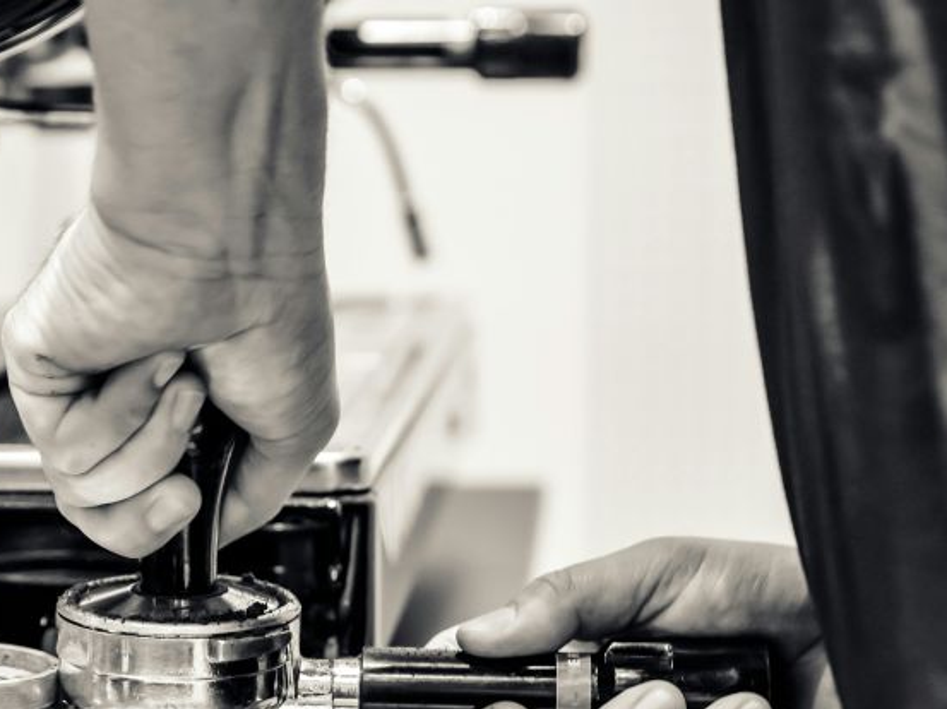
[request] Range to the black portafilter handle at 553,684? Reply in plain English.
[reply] Measured from the camera, the black portafilter handle at 553,684 is 805 mm away.
